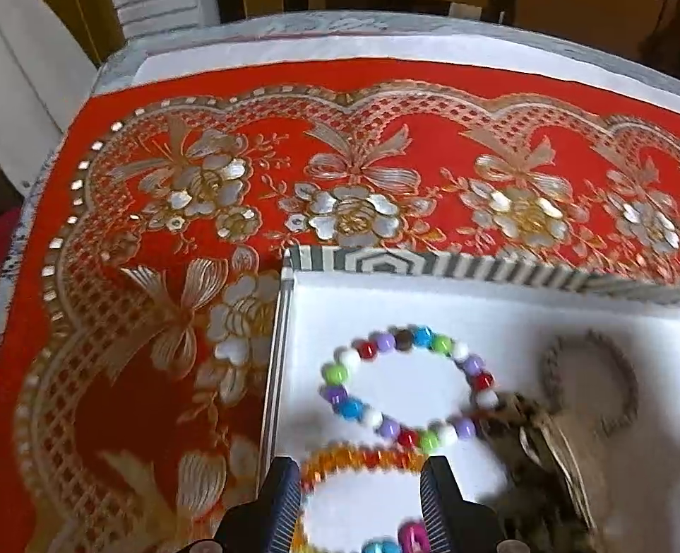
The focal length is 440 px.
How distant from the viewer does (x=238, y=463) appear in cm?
18.0

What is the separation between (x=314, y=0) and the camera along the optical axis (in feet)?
2.38

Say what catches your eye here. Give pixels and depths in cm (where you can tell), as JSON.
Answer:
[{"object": "orange faceted-bead bracelet", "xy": [355, 520]}, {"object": "red tablecloth", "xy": [135, 420], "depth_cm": 18.9}]

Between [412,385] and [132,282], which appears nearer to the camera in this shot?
[412,385]

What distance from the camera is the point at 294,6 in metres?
0.79

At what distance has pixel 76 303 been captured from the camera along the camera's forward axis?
221 mm

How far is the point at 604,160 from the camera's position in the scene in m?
0.29

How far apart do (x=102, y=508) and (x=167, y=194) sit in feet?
0.61

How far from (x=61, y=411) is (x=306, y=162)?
0.21m

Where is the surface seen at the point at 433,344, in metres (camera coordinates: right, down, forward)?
(0.045, 0.032, 0.201)

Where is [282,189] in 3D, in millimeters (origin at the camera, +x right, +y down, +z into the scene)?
(-35, -54, 259)

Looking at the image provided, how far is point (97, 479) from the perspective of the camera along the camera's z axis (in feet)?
0.57

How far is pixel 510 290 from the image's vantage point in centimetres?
20.9

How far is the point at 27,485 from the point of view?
168 millimetres

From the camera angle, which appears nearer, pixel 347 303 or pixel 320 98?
pixel 347 303

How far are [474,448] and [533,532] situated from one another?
4.9 cm

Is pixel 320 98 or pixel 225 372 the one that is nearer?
pixel 225 372

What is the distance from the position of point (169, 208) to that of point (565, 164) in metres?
0.27
